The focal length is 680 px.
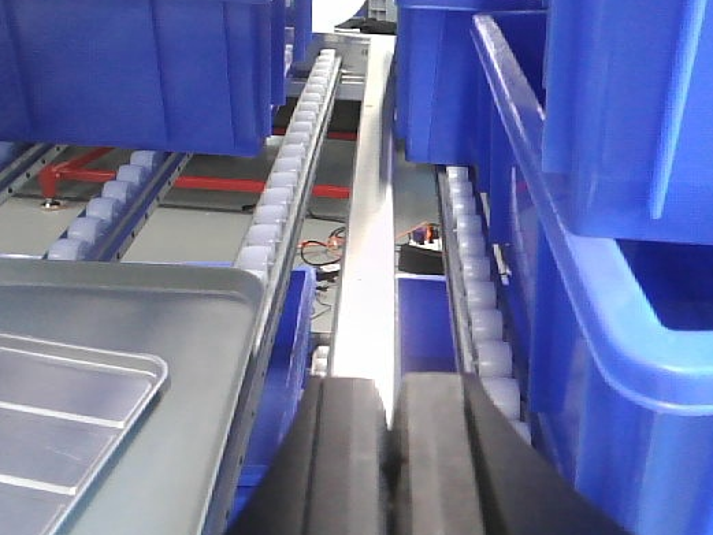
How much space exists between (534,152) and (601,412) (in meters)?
0.120

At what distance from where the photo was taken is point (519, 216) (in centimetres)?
47.1

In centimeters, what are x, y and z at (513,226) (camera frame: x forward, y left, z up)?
(49.4, -11.7, 3.1)

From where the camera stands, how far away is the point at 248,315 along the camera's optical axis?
0.481m

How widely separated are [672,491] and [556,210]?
0.348 ft

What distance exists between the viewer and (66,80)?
2.227 feet

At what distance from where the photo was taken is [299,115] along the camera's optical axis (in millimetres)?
855

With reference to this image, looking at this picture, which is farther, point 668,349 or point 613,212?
point 613,212

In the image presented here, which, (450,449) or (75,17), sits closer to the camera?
(450,449)

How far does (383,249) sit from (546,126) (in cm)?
27.3

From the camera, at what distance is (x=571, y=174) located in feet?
0.813

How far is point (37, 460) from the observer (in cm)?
36.5

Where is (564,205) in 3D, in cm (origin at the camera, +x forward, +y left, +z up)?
(25.8, -8.1, 2.4)

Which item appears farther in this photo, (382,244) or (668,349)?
(382,244)

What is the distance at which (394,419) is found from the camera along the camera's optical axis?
10.4 centimetres

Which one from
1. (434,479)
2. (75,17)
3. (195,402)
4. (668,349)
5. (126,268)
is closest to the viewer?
(434,479)

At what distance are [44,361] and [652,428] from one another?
1.192 ft

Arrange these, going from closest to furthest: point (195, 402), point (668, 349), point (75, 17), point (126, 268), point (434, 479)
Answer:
point (434, 479)
point (668, 349)
point (195, 402)
point (126, 268)
point (75, 17)

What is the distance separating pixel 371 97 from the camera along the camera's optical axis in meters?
0.901

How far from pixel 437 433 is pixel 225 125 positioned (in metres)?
0.650

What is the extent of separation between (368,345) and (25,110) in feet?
1.600

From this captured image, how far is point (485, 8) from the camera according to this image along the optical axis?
0.625 m

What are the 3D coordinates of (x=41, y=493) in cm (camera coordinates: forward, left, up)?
(34.5, 15.5, -11.1)
